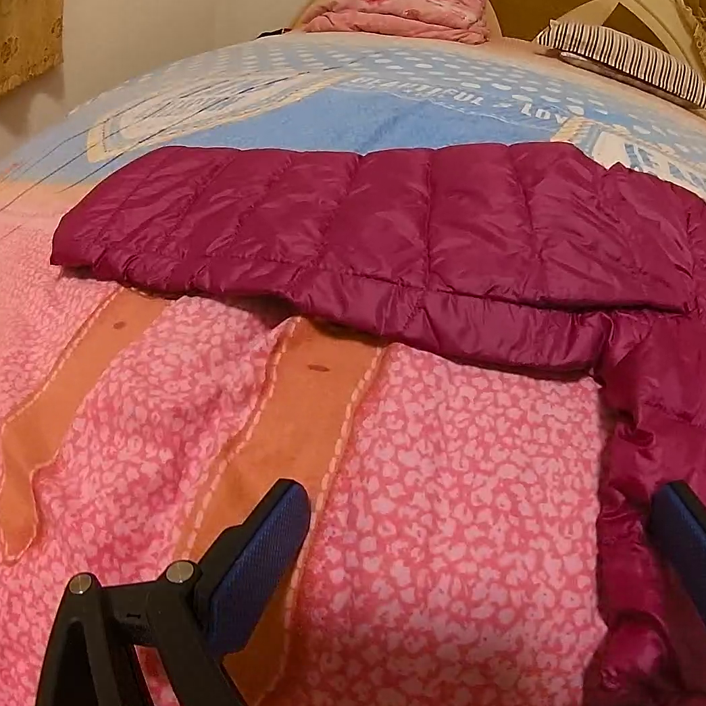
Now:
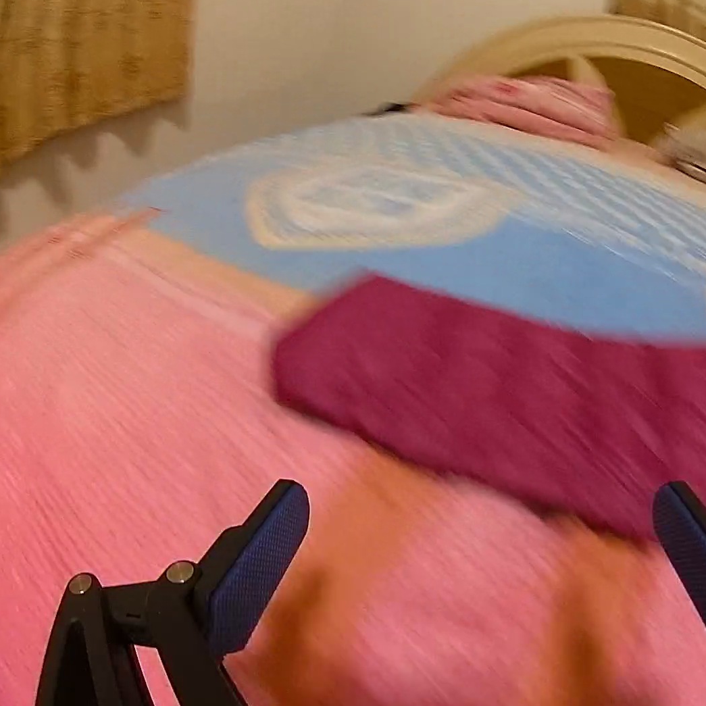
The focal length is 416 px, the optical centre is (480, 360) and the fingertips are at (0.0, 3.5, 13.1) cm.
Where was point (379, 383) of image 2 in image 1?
[134, 227]
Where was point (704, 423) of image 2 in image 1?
[489, 209]
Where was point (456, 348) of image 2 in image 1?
[217, 184]
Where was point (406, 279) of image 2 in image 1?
[194, 145]
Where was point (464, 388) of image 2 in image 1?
[210, 213]
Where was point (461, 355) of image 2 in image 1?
[219, 189]
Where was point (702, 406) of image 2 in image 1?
[488, 193]
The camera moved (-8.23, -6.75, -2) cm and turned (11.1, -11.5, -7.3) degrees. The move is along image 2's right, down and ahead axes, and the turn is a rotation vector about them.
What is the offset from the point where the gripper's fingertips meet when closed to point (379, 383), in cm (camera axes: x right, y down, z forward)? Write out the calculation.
Same point in image 1: (134, 227)
Lens distortion: too large to triangulate
Estimated depth ≈ 21.1 cm
Right of the camera = (x - centre x) × depth / focal length = (379 - 480) × 21.1 / 416 = -5.1 cm
Down from the camera = (y - centre y) × depth / focal length = (383 - 360) × 21.1 / 416 = 1.2 cm
From the fingertips = (right, down, depth) - fingertips = (-5.1, 1.2, 21.1) - (0.0, 3.5, 13.1) = (-5.1, -2.3, 8.0) cm
Between the fingers? no
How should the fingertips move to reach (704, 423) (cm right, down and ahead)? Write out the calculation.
Same point in image 1: (489, 209)
Lens distortion: too large to triangulate
Estimated depth ≈ 21.0 cm
Right of the camera ≈ 12.8 cm
Down from the camera ≈ 3.6 cm
From the fingertips = (right, down, depth) - fingertips = (12.8, 3.6, 21.0) - (0.0, 3.5, 13.1) = (12.8, 0.1, 7.9) cm
Between the fingers? no
